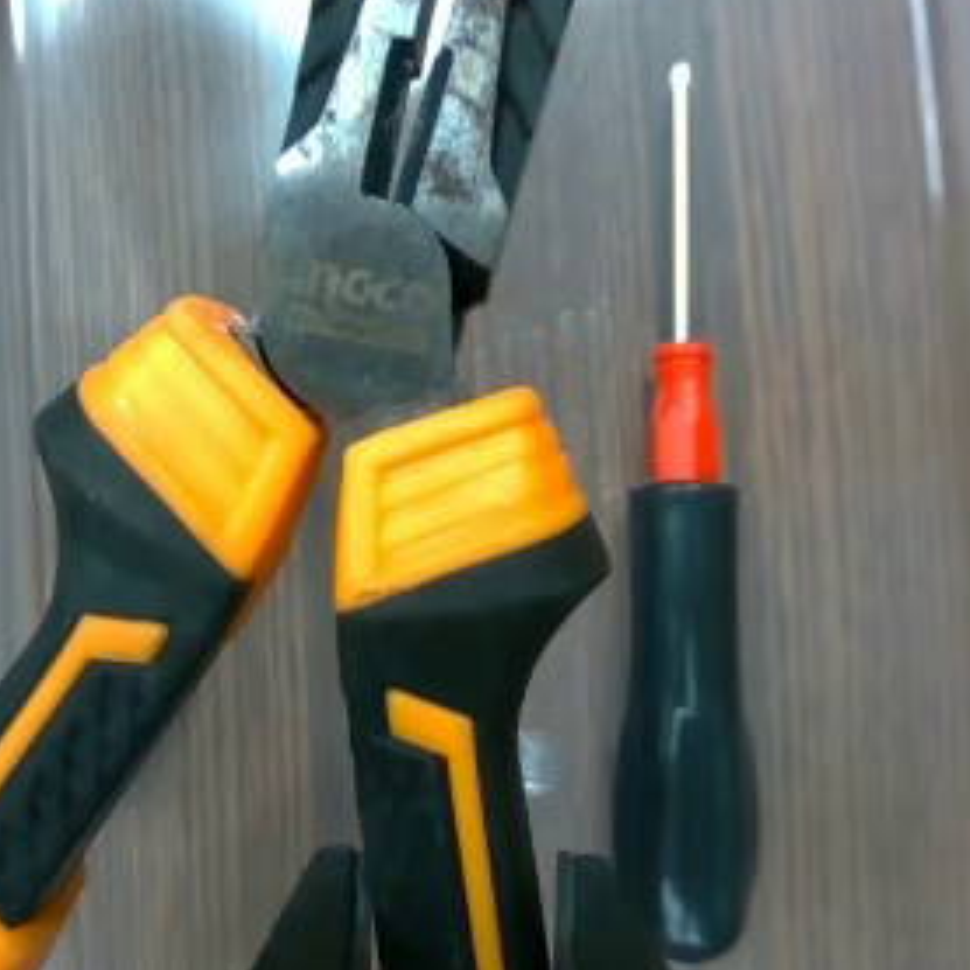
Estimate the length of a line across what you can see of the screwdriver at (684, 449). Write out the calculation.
Actual size ≈ 15.0 cm
Edge pixels: (684, 64), (684, 961)
Apparent size = 961 - 64 = 897 px
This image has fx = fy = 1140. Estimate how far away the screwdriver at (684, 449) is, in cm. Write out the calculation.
Distance from the camera = focal length · actual size / apparent size = 1140 · 15.0 / 897 = 19.1 cm
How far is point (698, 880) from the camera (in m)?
0.17
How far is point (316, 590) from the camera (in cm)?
19.7
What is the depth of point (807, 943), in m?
0.20
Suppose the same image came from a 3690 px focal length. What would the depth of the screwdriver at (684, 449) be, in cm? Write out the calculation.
Distance from the camera = focal length · actual size / apparent size = 3690 · 15.0 / 897 = 61.7 cm
